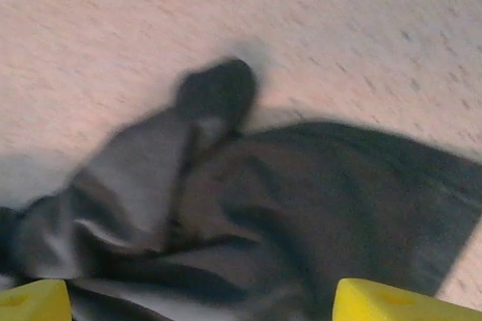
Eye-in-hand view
How far apart are the jaw tips and the cloth at (204, 242) (millimeters)?
=> 146
